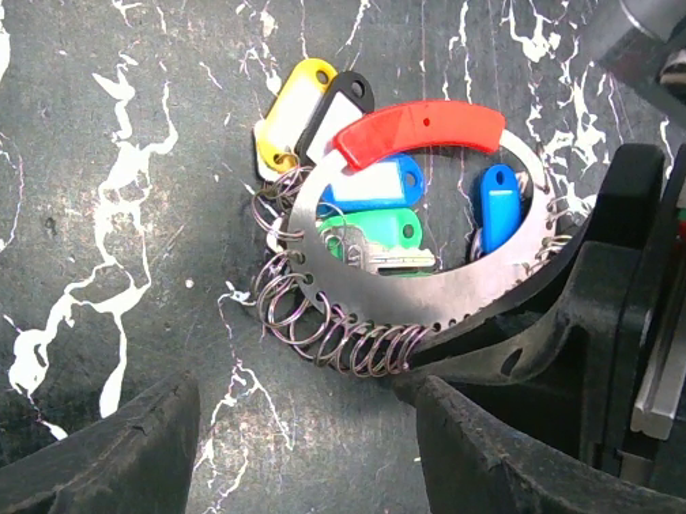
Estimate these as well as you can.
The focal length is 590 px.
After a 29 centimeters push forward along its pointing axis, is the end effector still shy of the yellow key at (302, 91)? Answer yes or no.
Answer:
No.
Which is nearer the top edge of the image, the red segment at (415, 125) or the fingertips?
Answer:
The red segment at (415, 125).
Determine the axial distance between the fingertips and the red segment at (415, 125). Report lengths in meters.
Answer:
Around 0.120 meters.
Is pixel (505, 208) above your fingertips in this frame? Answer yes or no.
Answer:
Yes.
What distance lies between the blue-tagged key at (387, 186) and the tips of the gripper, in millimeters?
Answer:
Around 109 millimeters.
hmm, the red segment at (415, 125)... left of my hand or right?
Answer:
Right.
